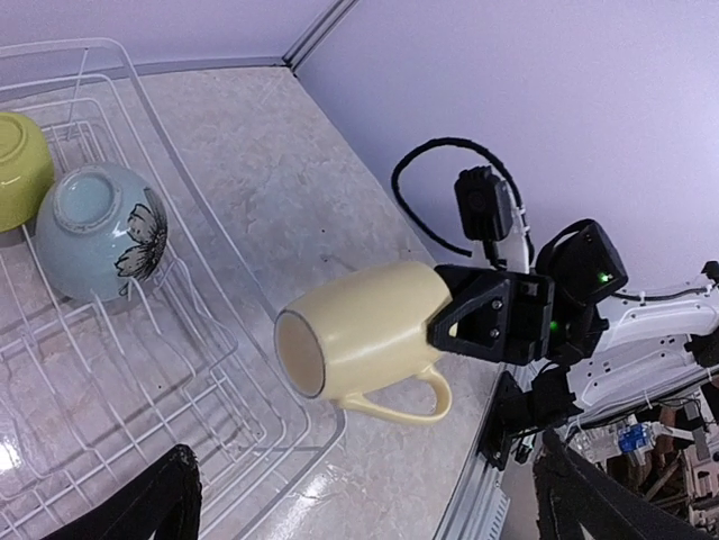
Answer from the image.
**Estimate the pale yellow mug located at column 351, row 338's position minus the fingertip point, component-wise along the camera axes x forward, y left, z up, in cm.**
(12.7, 0.7, 1.3)

